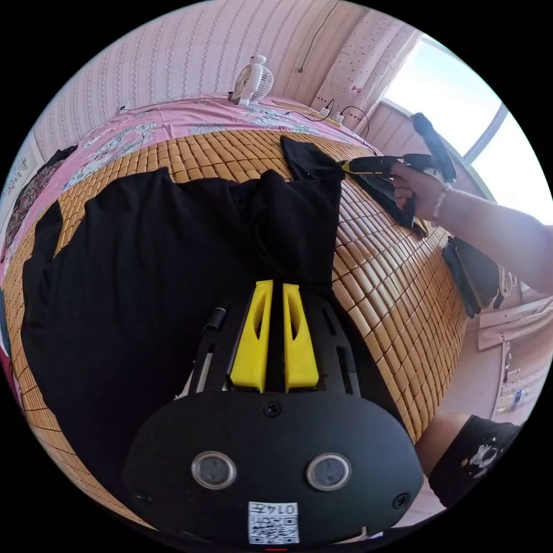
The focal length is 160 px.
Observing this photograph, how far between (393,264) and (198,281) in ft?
1.26

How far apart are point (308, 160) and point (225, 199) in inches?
13.17

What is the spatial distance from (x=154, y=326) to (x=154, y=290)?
0.05m

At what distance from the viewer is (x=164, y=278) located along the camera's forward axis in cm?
17.9

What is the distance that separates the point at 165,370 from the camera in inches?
5.57

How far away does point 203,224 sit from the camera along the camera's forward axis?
216 mm

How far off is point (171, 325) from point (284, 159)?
17.95 inches

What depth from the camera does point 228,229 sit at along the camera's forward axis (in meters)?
0.22

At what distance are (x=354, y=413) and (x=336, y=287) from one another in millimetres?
214

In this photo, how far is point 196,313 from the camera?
176 mm

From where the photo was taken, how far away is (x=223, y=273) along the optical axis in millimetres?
201

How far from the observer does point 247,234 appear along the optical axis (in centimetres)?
21.6

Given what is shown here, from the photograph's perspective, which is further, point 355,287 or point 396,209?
point 396,209

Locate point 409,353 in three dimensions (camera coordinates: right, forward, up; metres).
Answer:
(0.254, 0.235, -0.138)

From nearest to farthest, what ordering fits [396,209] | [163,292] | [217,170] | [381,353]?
[163,292] → [381,353] → [217,170] → [396,209]

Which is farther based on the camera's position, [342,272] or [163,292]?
[342,272]

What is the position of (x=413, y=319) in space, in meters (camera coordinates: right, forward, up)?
(0.288, 0.270, -0.080)

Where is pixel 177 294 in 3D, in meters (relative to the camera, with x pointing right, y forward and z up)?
(-0.125, 0.177, -0.015)

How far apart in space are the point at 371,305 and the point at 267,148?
487mm

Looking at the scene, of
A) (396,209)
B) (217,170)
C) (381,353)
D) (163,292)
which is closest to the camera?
(163,292)

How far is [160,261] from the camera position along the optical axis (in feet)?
0.60

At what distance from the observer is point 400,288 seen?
0.29m

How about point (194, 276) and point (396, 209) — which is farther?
point (396, 209)
